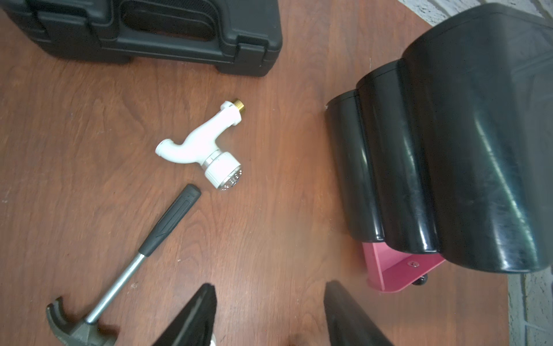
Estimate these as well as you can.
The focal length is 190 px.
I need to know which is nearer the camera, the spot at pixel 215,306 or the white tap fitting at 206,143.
The spot at pixel 215,306.
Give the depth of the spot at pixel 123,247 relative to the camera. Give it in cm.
19.7 cm.
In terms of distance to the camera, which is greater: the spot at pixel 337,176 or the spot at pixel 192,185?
The spot at pixel 337,176.
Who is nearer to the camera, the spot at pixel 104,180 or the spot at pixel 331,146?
The spot at pixel 104,180.
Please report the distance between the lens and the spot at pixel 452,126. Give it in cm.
16.1 cm.
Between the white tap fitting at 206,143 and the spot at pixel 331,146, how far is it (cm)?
19.0 cm.
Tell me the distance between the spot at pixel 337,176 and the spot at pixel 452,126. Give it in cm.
15.7 cm.
